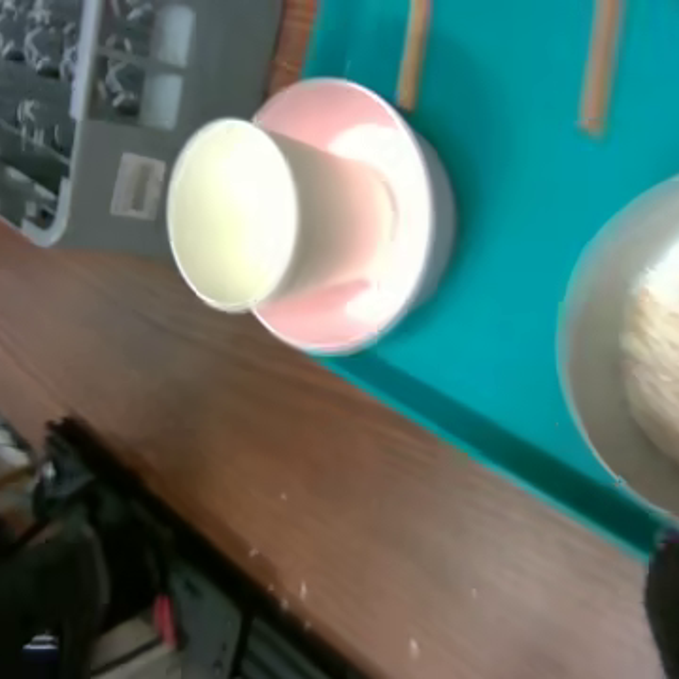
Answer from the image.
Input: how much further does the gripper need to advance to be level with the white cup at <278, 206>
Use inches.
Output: 6.3
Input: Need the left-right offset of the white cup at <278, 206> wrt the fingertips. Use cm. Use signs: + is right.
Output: -3.6
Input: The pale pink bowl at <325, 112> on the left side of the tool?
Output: Yes.
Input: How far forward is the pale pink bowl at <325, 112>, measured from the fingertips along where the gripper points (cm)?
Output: 21.5
